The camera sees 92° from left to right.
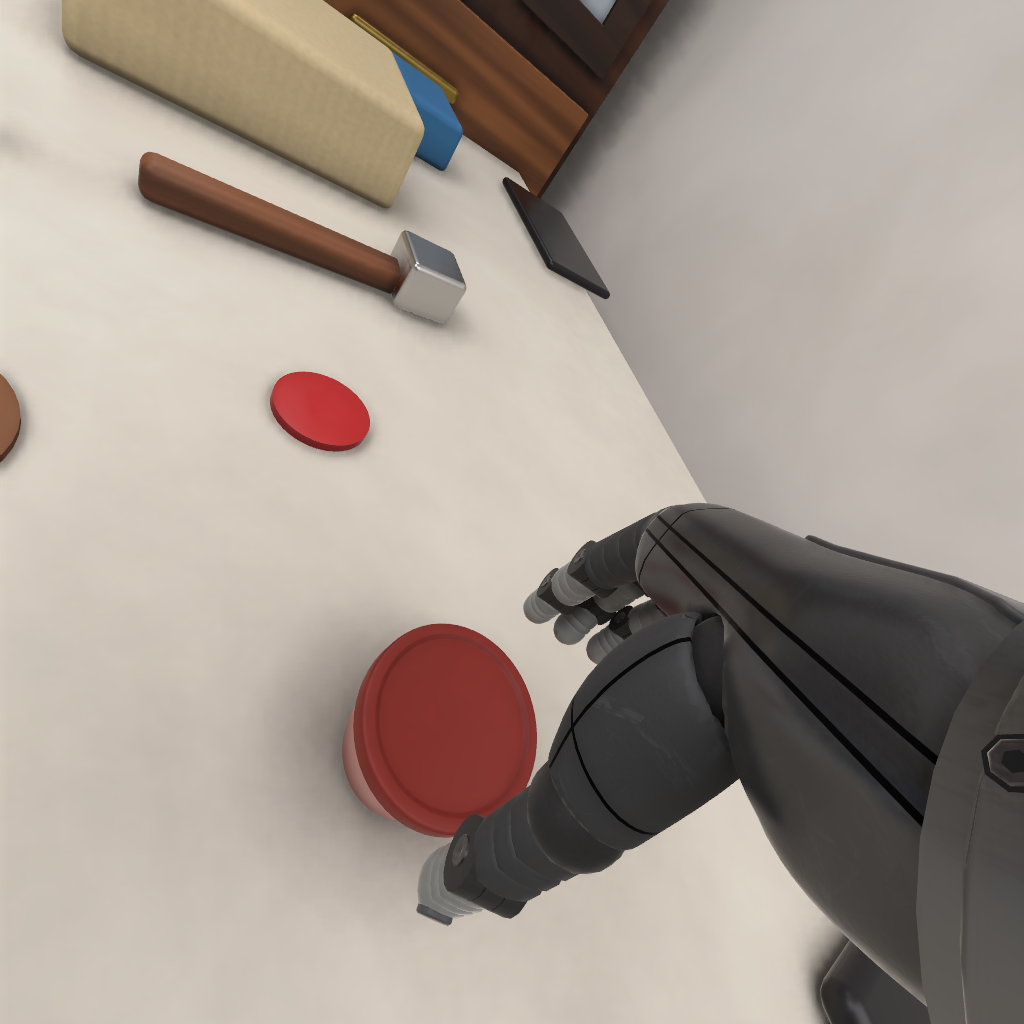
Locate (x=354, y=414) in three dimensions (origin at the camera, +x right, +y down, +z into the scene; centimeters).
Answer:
(-10.2, -6.3, 31.6)

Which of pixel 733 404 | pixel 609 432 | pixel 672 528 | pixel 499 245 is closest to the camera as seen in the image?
pixel 672 528

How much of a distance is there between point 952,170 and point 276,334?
2.452 ft

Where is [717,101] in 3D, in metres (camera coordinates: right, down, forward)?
(0.332, -0.663, 0.789)

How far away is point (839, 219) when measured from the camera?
641mm

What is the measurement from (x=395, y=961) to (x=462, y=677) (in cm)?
10.4

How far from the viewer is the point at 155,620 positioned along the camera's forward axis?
199 mm

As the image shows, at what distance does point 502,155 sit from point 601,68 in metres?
0.206

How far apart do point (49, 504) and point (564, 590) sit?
0.212 meters

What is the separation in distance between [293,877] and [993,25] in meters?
0.974

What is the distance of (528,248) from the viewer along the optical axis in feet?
2.375

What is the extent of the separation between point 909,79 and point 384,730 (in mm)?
904

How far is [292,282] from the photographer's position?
0.365 meters

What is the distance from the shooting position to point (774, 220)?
2.314ft

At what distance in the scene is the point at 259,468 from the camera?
264mm

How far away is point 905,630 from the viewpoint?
2.02 inches

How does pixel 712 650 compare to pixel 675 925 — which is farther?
pixel 675 925

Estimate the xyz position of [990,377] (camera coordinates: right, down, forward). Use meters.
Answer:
(0.508, -0.143, 0.519)

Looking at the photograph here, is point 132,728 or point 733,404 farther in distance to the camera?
point 733,404

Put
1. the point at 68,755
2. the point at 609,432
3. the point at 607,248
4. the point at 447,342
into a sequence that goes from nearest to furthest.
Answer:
the point at 68,755 → the point at 447,342 → the point at 609,432 → the point at 607,248

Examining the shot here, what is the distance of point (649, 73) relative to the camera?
0.900 metres

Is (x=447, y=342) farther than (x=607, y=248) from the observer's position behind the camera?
No

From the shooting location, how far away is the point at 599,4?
0.757m
